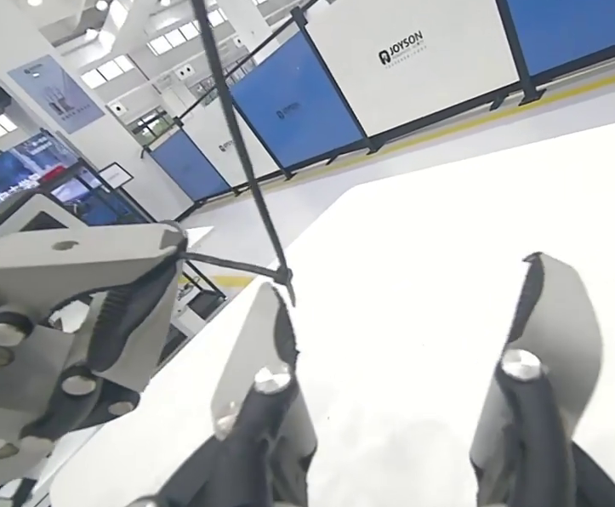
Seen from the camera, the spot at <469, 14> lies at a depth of 206 cm.
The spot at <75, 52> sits 587 cm from the camera.
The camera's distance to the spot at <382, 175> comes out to 256 cm.
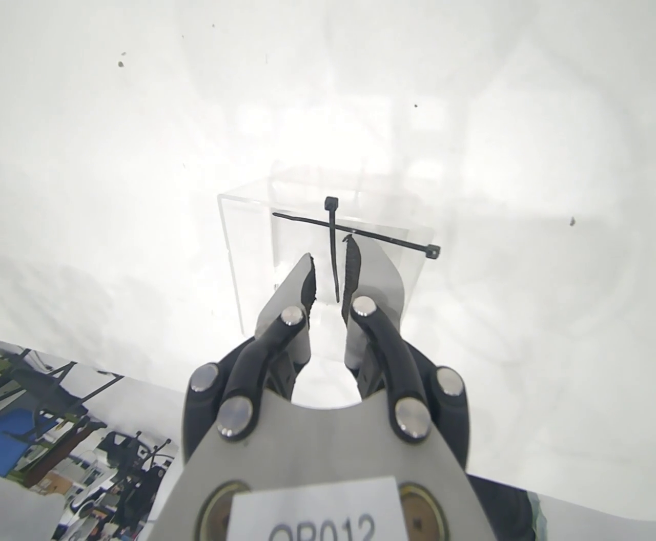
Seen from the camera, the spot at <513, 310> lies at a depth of 14 cm.
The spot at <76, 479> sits 299 cm from the camera.
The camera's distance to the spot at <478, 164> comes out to 11 cm.
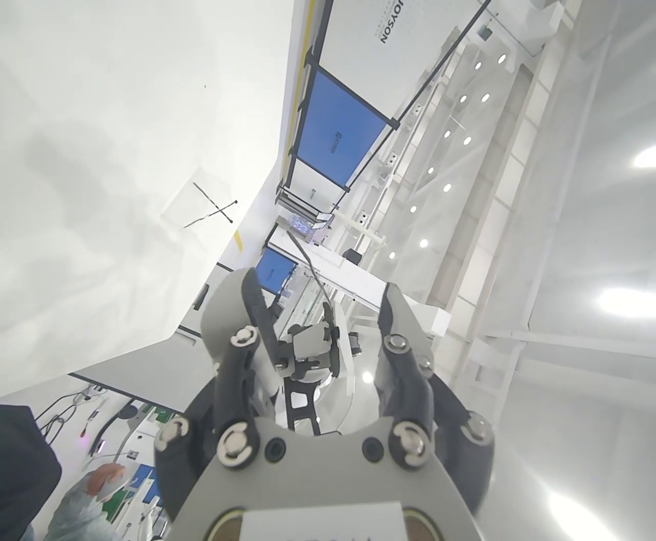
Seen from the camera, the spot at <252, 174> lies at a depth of 55 cm.
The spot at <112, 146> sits 19 cm from the camera.
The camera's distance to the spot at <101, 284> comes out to 25 cm.
